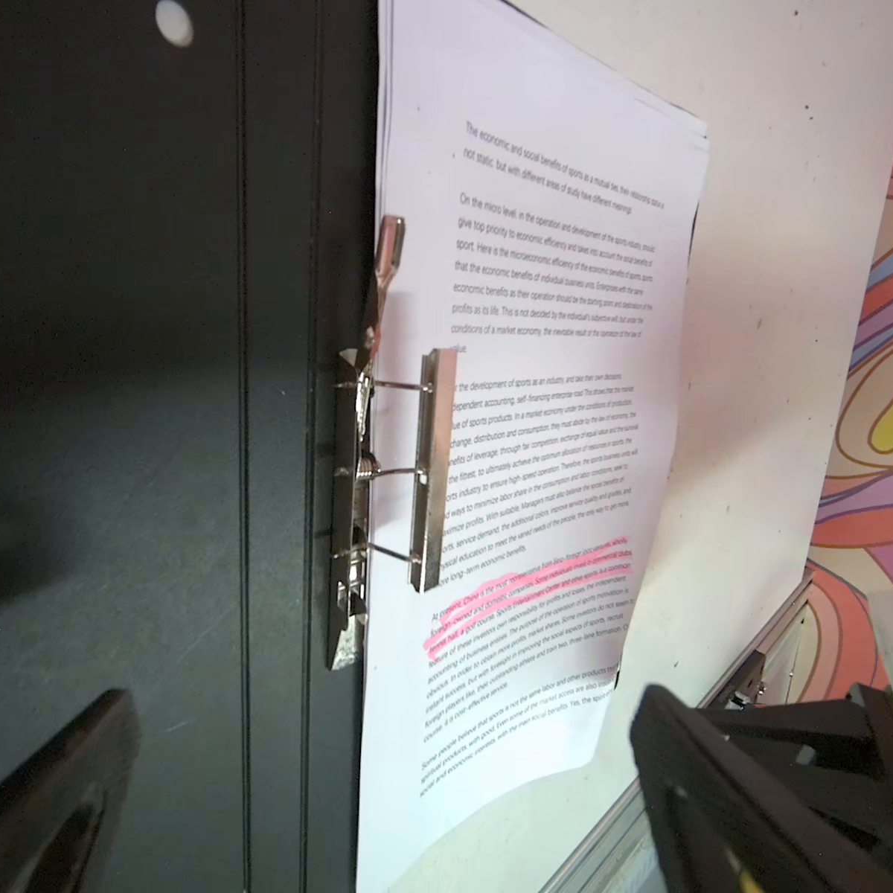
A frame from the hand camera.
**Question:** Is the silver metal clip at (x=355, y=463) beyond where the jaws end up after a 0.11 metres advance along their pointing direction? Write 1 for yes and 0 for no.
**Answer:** 0

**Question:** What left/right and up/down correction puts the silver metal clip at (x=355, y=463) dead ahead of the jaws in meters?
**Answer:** left 0.005 metres / up 0.015 metres

